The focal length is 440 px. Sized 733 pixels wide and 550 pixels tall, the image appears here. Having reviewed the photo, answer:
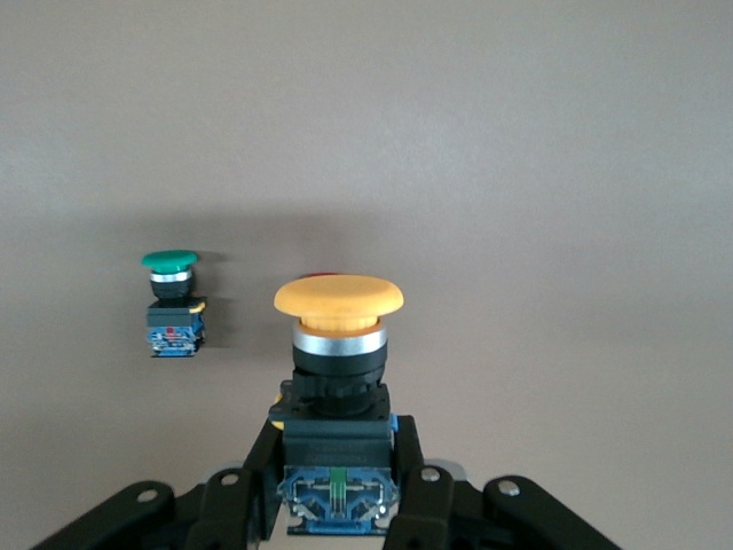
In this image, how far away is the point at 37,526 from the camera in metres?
0.39

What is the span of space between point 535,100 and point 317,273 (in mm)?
216

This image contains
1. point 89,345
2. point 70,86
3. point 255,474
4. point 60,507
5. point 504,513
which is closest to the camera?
point 504,513

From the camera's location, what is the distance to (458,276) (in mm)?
364

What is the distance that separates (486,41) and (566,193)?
132 millimetres

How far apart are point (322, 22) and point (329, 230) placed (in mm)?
152

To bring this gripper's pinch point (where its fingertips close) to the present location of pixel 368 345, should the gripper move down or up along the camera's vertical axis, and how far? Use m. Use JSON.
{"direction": "up", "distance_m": 0.039}

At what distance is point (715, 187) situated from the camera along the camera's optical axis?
0.36 metres

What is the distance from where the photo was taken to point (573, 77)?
33.8 centimetres

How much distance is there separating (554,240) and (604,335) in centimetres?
9.7

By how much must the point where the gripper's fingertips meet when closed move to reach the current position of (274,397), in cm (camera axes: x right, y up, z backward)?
(-7.0, -4.2, -21.2)

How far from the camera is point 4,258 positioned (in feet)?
1.12

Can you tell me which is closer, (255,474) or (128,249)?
(255,474)

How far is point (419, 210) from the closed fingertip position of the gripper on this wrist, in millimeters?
225

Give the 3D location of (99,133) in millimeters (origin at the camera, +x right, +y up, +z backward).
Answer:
(-202, 107, -328)

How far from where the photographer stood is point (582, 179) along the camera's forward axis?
354 mm

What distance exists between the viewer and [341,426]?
13.4 cm

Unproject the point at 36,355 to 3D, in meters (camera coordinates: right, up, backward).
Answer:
(-0.271, -0.064, -0.357)

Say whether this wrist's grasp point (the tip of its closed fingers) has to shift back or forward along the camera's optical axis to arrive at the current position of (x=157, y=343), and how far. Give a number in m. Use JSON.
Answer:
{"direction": "forward", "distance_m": 0.172}

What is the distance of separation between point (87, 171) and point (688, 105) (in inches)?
18.48

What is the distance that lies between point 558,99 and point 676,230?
0.15m

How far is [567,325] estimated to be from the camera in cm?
37.8

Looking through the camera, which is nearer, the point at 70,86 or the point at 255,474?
the point at 255,474

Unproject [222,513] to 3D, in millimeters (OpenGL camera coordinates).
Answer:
(-33, -54, -99)

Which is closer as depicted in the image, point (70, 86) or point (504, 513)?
point (504, 513)

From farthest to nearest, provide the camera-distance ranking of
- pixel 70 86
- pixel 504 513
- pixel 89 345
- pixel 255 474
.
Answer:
1. pixel 89 345
2. pixel 70 86
3. pixel 255 474
4. pixel 504 513

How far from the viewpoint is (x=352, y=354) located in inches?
5.29
